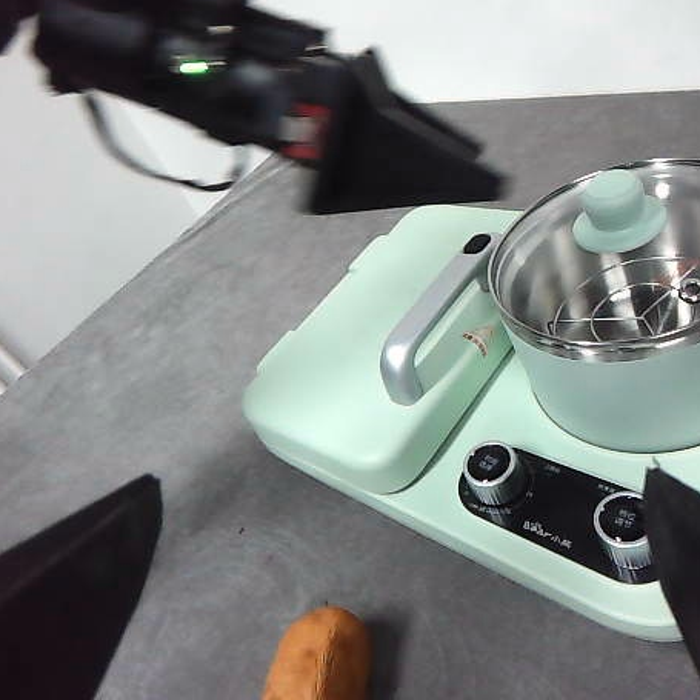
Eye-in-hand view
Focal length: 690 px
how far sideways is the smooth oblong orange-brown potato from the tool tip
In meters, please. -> 0.045 m left.
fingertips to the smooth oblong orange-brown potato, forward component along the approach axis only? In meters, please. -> 0.190 m.
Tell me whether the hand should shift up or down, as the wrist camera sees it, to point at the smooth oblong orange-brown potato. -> Down.
